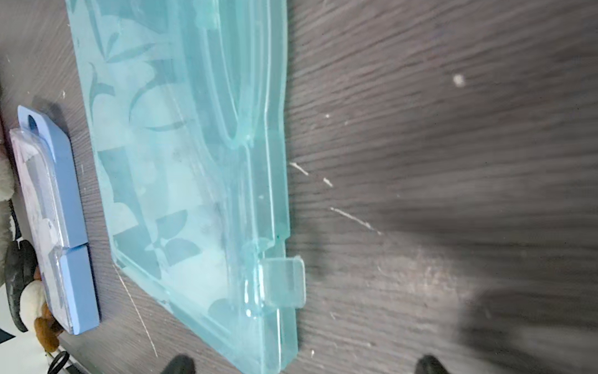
What's the depth to the surface at (x=435, y=4)? 8.4cm
I need to know if the surface at (x=442, y=104) is closer than 6cm to the camera. True or false? False
depth of the surface at (x=553, y=233) 8.0cm
Can you tell if the surface at (x=460, y=221) is more than 19cm away from the camera? True or false? False
From the camera's point of view, is the surface at (x=44, y=203) or the surface at (x=445, y=42) farther away? The surface at (x=44, y=203)
